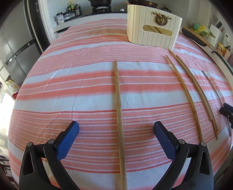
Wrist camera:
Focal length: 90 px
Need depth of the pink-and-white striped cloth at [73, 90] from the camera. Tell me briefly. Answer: Looks like 14.0cm.
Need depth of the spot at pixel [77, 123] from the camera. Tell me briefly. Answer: Looks like 10.8cm.
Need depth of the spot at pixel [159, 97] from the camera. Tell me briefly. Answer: Looks like 13.2cm.
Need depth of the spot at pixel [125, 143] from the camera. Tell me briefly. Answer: Looks like 9.7cm.
